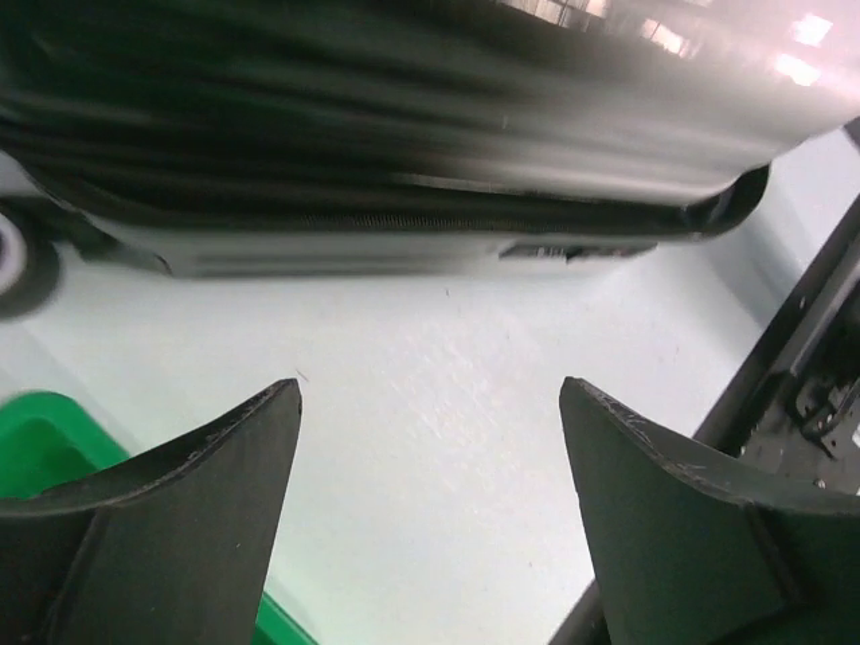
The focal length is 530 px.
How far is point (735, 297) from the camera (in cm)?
45.5
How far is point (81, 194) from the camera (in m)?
0.188
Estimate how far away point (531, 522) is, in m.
0.344
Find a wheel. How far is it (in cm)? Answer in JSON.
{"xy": [28, 255], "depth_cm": 27.4}
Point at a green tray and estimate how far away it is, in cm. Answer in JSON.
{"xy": [51, 444], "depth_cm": 23.0}
